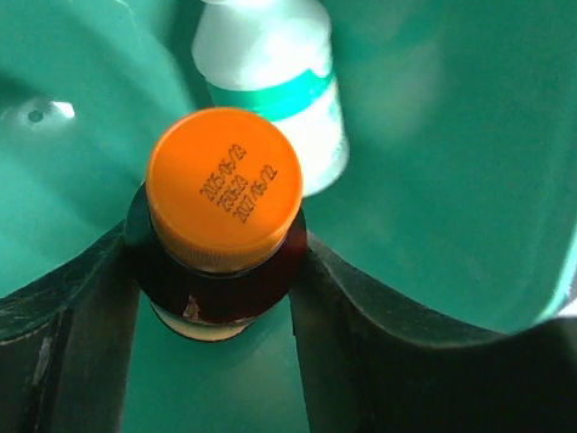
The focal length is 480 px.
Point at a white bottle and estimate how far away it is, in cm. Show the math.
Position in the image: (261, 43)
Edge pixels: (205, 77), (329, 20)
Apparent size = √((329 - 205)² + (77 - 20)²) = 136 px
Real size ≈ 4.3 cm
Depth = focal length × real size / apparent size = 480 × 4.3 / 136 = 15.2 cm
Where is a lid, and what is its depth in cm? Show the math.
Position in the image: (224, 170)
Edge pixels: (224, 108), (224, 271)
Apparent size = 271 - 108 = 163 px
Real size ≈ 3.3 cm
Depth = focal length × real size / apparent size = 480 × 3.3 / 163 = 9.7 cm
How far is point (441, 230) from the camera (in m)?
0.157
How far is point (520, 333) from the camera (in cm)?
3.9
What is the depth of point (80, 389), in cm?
8.3
